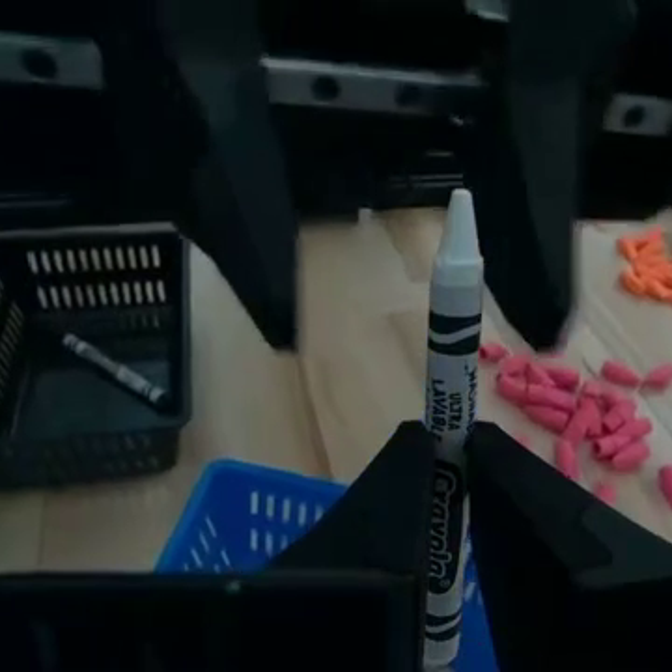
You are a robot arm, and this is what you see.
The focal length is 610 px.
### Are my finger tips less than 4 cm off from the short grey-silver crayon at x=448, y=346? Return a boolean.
true

